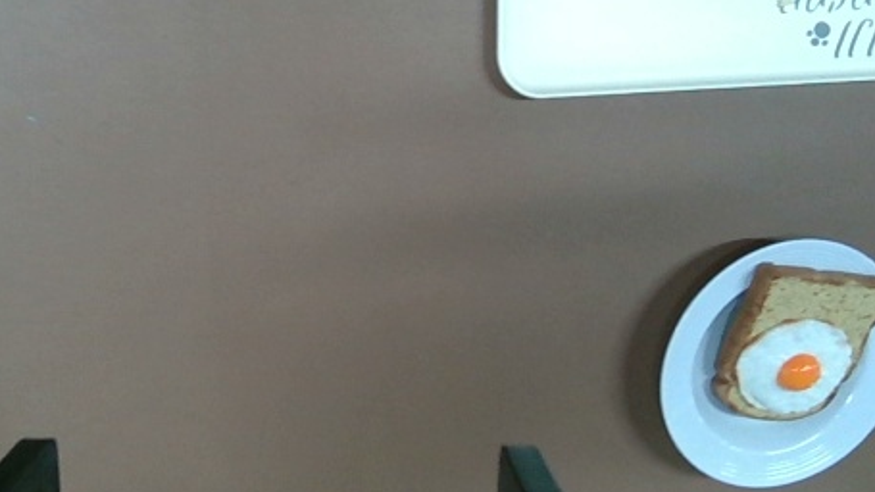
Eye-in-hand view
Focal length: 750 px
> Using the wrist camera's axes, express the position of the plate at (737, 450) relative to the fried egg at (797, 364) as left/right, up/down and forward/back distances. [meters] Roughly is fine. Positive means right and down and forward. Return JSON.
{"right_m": -0.03, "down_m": 0.08, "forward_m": 0.03}
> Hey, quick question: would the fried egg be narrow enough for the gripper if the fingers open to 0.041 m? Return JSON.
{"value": false}
